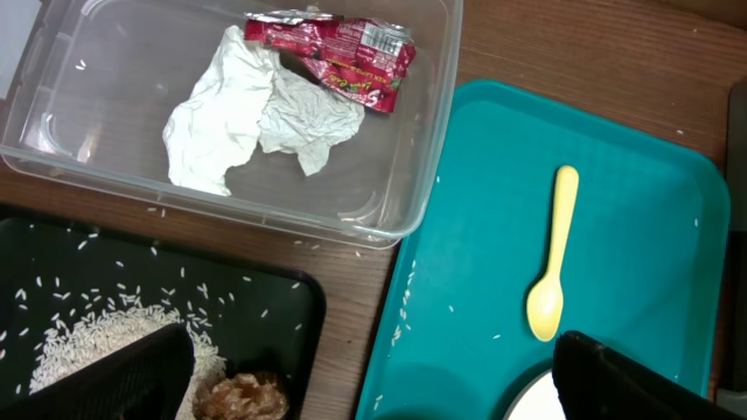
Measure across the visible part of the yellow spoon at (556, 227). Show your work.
Actual size ≈ 15.9 cm
Endpoints: (539, 339), (567, 166)
Apparent size = √((567 − 539)² + (339 − 166)²) = 175 px
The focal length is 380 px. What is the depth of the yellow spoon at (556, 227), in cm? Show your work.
Depth = focal length × actual size ÷ apparent size = 380 × 15.9 ÷ 175 = 34.5 cm
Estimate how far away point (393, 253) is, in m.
0.331
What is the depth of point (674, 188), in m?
0.377
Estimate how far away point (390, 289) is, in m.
0.312
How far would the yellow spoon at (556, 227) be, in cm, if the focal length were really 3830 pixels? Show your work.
Depth = focal length × actual size ÷ apparent size = 3830 × 15.9 ÷ 175 = 348.0 cm
